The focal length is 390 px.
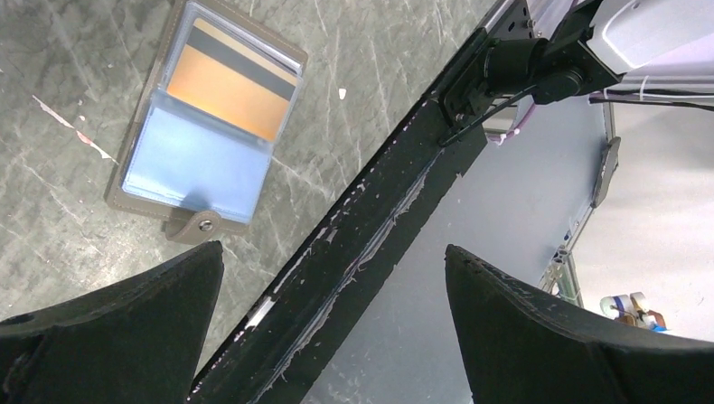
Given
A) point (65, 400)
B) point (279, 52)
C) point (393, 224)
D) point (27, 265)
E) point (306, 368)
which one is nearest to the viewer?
point (65, 400)

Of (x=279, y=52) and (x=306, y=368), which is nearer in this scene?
(x=279, y=52)

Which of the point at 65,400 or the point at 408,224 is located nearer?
the point at 65,400

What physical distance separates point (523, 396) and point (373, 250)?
341 millimetres

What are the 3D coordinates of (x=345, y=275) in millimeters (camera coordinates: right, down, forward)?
(-12, 77, 408)

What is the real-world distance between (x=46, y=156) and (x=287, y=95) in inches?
6.46

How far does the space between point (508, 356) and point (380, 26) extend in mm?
344

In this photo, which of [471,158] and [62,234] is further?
[471,158]

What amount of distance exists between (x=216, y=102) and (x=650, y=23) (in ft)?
1.140

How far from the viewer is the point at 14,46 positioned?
8.14 inches

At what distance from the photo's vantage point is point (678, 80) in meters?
0.635

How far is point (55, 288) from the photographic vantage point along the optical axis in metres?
0.243

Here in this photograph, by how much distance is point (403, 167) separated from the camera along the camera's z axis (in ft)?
1.420

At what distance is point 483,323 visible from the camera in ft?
0.350

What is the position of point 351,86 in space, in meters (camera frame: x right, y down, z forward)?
(-0.006, -0.107, 0.362)

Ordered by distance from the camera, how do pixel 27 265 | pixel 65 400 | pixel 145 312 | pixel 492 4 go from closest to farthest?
pixel 65 400 < pixel 145 312 < pixel 27 265 < pixel 492 4

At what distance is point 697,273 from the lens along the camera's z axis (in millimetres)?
1232

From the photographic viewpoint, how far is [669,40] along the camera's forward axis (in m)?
0.322

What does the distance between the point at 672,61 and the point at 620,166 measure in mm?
360

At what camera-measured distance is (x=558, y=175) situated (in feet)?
2.318

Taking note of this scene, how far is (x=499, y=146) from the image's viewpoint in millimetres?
551

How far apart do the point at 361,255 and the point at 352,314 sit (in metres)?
0.067

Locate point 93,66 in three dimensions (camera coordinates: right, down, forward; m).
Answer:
(-0.160, -0.082, 0.231)
